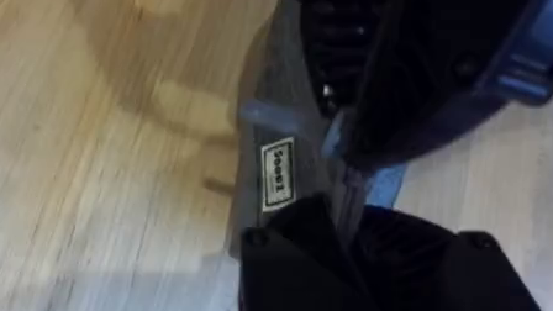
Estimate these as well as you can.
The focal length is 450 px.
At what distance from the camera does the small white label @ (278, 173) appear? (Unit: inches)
8.8 in from the camera.
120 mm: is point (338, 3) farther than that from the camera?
yes
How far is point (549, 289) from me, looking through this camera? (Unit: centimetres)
About 29.5 cm from the camera.
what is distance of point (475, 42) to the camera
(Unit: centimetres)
Around 11.2 cm.
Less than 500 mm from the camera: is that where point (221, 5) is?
yes
